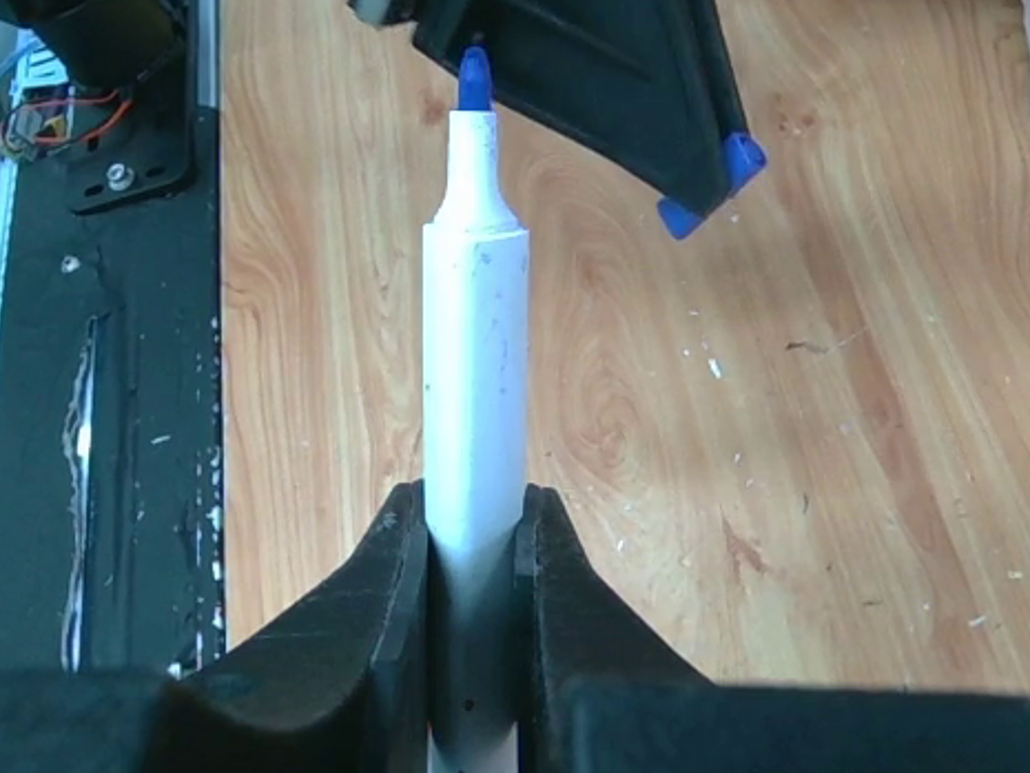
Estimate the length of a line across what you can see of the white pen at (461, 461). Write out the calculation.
Physical size ≈ 1.2 cm
Edges: (426, 461), (523, 461)
Apparent size = 523 − 426 = 97 px
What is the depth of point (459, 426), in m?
0.112
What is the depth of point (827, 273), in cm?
38.0
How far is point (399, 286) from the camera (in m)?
0.427
